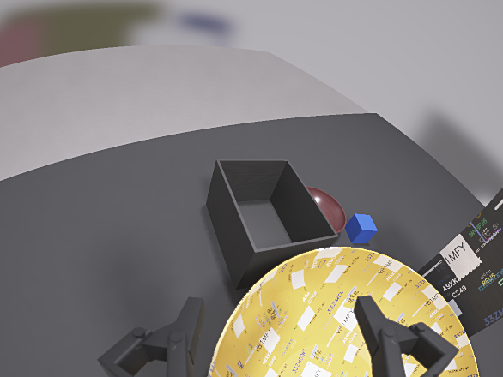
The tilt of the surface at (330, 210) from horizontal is 43°.
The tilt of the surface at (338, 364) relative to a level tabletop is 0°.
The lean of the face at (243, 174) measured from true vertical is 0°.
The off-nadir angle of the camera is 50°.
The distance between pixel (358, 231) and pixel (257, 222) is 13.0 centimetres.
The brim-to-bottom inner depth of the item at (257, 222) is 6.4 centimetres.
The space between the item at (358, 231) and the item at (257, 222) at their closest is 8.6 centimetres.
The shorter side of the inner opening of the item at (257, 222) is 8.1 centimetres.
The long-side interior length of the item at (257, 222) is 10.7 centimetres.
